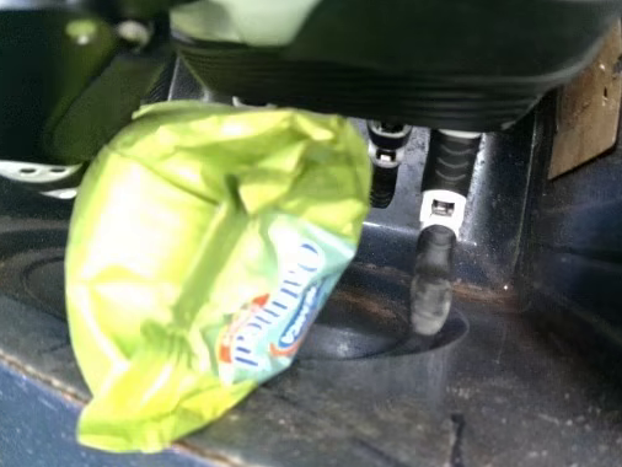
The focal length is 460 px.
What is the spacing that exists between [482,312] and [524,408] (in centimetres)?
13.3

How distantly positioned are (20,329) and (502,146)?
32.2 centimetres

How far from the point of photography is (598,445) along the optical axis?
0.243 ft

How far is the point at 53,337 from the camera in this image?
0.303ft

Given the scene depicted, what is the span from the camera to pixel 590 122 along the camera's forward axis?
165 millimetres

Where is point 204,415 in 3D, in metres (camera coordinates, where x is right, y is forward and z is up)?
(-0.018, 0.074, -0.031)

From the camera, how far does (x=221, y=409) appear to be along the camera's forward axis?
7.7 cm

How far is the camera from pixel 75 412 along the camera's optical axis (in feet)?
0.227

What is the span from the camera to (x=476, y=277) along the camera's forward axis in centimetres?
31.6

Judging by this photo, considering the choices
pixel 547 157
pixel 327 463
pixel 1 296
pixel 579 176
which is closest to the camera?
pixel 327 463

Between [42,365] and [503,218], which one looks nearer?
[42,365]

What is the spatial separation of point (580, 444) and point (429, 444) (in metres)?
0.032

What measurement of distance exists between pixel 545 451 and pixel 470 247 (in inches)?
10.86

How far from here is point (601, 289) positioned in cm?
12.9

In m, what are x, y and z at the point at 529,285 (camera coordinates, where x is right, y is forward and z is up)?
(0.127, 0.249, -0.031)

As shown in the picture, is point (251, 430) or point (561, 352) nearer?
point (251, 430)

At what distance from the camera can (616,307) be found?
0.371 ft

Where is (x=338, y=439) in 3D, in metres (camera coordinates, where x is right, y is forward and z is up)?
(0.004, 0.073, -0.035)

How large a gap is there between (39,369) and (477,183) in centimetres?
32.2

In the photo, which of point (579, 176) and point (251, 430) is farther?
point (579, 176)

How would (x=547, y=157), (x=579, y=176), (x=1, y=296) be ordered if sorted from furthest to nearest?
1. (x=547, y=157)
2. (x=579, y=176)
3. (x=1, y=296)

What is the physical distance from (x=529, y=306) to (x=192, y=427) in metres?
0.218

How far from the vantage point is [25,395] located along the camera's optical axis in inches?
2.86
